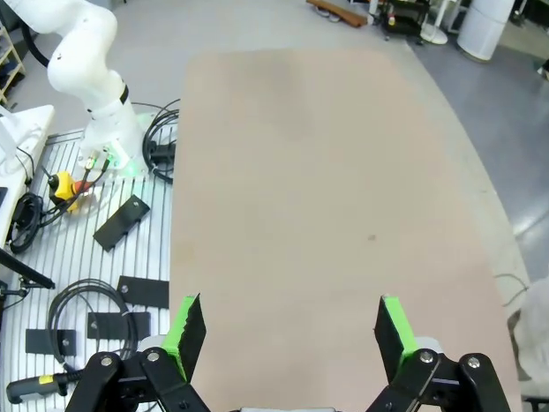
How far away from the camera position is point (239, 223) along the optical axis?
561 millimetres

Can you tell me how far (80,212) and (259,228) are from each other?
1.679ft

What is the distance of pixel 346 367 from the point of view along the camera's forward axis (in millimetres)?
438

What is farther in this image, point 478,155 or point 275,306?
point 478,155

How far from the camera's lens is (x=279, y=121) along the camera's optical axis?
2.274 feet

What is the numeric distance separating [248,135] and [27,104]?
2620mm

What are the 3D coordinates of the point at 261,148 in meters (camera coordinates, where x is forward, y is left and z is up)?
(0.649, 0.026, 0.117)

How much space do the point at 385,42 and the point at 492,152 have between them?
1343 millimetres

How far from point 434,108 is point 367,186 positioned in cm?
186.0

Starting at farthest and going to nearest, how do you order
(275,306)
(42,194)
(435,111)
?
(435,111) > (42,194) > (275,306)

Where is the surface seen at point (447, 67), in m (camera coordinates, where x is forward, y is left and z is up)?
(2.348, -1.508, 1.222)

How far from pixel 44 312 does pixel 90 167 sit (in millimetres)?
381

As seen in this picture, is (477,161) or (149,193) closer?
(149,193)

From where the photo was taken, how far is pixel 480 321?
466 mm

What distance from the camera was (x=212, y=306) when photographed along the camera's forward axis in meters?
0.485

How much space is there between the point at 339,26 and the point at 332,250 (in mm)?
2706

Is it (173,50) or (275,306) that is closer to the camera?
(275,306)

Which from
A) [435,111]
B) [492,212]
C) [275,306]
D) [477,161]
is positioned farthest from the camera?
[435,111]

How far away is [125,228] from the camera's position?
2.298ft

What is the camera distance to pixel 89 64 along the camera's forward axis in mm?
502

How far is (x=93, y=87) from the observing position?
555 mm

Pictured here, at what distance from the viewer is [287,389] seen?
422 mm

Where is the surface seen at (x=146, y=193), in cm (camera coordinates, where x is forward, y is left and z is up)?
(76.5, 32.3, 3.2)
